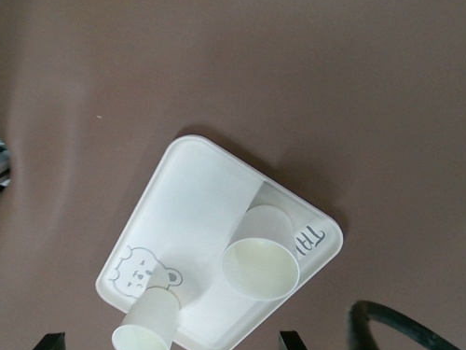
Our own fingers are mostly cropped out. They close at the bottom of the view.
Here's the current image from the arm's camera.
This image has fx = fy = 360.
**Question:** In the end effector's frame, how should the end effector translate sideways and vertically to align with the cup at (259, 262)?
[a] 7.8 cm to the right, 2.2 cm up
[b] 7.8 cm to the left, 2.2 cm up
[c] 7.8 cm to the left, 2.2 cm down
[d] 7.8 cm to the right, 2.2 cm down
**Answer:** [d] 7.8 cm to the right, 2.2 cm down

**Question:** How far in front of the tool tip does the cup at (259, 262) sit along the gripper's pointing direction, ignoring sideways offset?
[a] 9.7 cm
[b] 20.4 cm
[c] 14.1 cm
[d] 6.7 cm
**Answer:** [b] 20.4 cm

